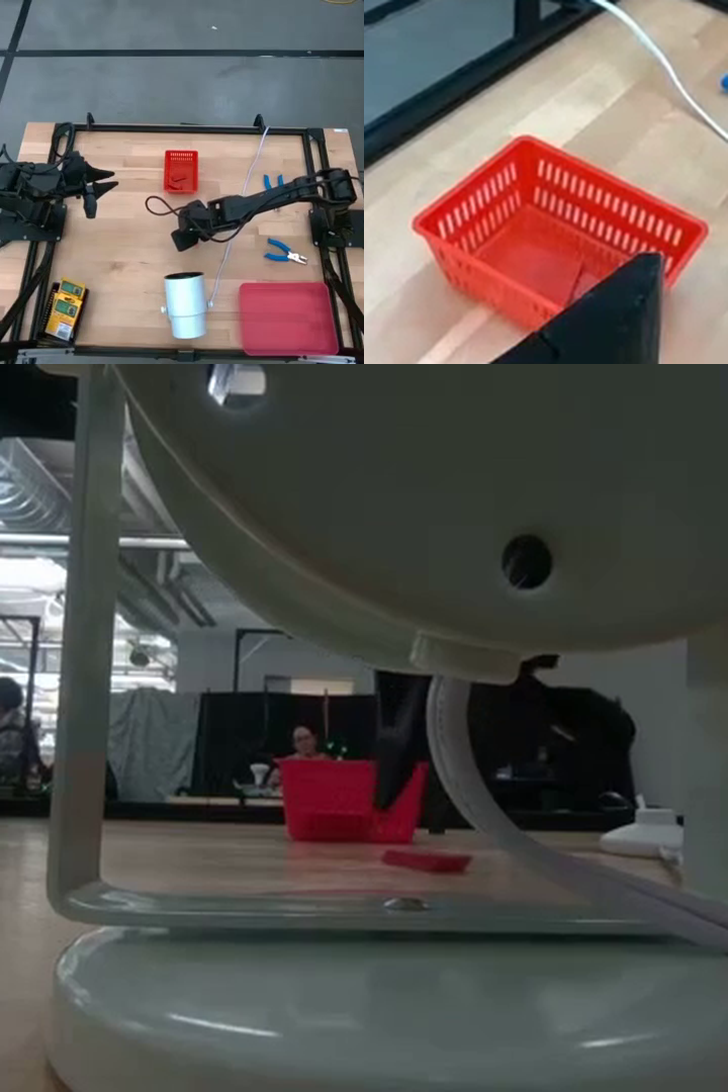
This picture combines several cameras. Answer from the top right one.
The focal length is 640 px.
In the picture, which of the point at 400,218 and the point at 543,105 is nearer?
the point at 400,218

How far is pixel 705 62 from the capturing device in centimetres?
68.0

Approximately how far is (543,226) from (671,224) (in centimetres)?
10.3

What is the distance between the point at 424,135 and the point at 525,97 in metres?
0.101

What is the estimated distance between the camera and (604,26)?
2.351 feet

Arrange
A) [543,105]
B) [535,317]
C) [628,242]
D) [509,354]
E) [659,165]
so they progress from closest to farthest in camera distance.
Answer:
[509,354]
[535,317]
[628,242]
[659,165]
[543,105]

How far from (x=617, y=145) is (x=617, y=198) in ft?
0.411

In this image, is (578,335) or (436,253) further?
(436,253)

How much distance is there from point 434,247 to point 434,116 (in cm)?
18.7

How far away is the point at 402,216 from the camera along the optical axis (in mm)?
494

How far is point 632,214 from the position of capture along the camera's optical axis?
0.449m

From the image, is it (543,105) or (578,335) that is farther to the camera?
(543,105)

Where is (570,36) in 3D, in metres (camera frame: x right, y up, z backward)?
(0.029, 0.156, -0.696)

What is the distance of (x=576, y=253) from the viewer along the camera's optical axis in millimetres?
472

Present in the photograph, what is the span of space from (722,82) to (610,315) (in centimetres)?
59.4

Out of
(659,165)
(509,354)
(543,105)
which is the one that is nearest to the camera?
(509,354)

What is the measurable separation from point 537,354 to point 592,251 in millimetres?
406

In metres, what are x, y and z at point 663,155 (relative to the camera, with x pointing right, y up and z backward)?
(0.105, 0.024, -0.560)

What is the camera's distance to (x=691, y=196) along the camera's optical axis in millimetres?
523

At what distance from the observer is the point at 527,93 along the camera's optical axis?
614 millimetres

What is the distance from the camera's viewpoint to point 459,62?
228.3cm

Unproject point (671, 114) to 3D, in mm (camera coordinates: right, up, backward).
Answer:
(121, 66, -605)

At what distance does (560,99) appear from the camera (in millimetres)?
610
